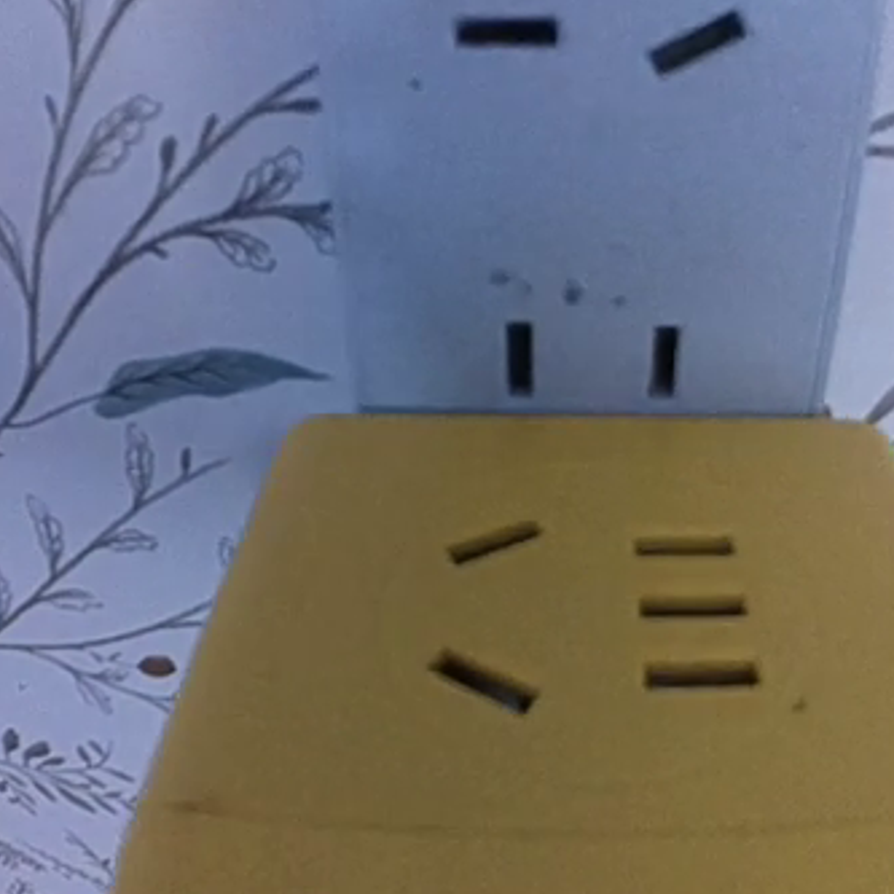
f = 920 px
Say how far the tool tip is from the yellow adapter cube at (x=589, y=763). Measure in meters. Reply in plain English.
0.052m.
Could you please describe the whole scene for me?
A yellow block with several dark socket slots sits in front of a pale blue-grey outlet panel, which also has slots. Behind them is a light surface patterned with drawings of branches and leaves.
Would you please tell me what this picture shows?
It shows a yellow socket adapter next to a pale blue-grey socket panel, against a light background with a leafy branch pattern.
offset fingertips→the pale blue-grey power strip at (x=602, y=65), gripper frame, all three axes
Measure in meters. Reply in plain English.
0.001m to the right, 0.082m up and 0.007m forward to reach the pale blue-grey power strip at (x=602, y=65).
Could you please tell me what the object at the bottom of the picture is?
A yellow socket adapter.
